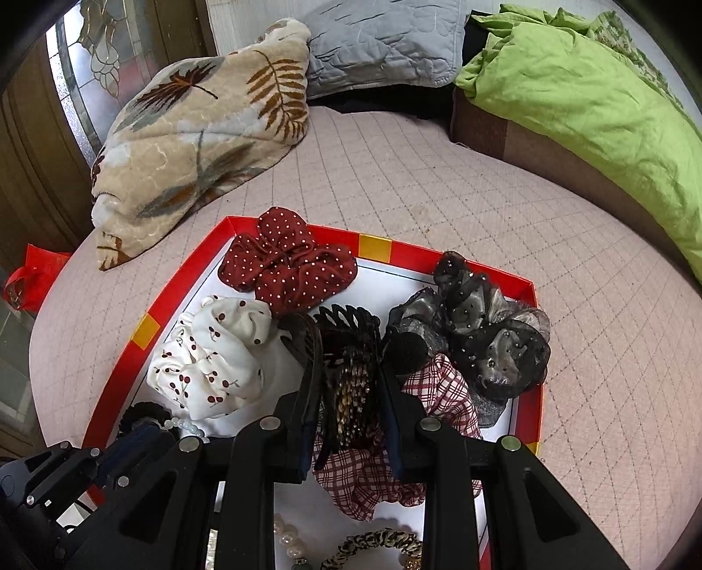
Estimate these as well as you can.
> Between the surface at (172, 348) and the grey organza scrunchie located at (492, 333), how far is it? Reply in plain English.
It comes to 179 mm.
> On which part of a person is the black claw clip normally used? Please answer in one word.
Hair
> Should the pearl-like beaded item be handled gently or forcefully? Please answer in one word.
Gently
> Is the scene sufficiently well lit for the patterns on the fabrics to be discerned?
Yes, the lighting is sufficient for the fabric patterns to be seen clearly.
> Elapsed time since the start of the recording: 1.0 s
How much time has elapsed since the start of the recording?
The elapsed time is 1.0 s.
